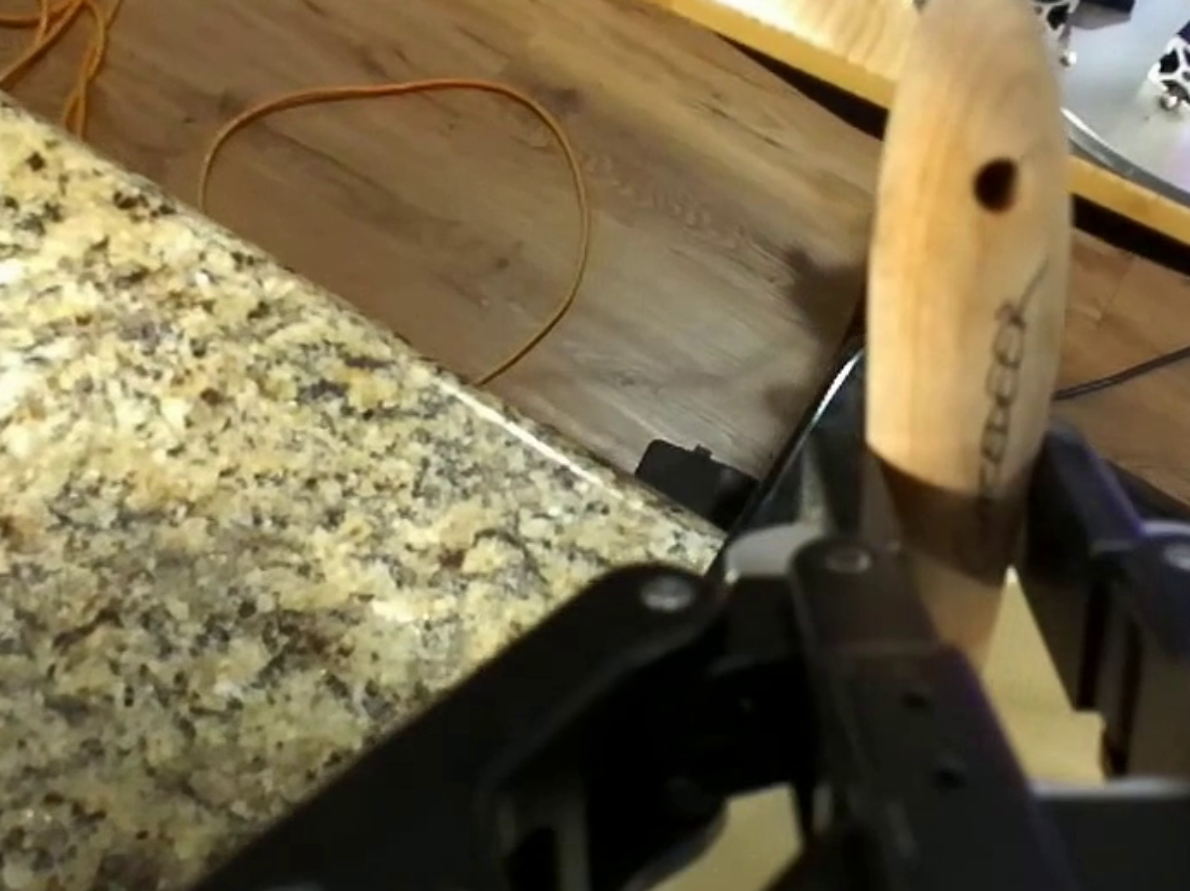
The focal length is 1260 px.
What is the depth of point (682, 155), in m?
1.493
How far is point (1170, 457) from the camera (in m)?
1.421
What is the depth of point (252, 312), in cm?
44.0
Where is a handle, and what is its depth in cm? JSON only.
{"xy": [966, 292], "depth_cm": 14.3}
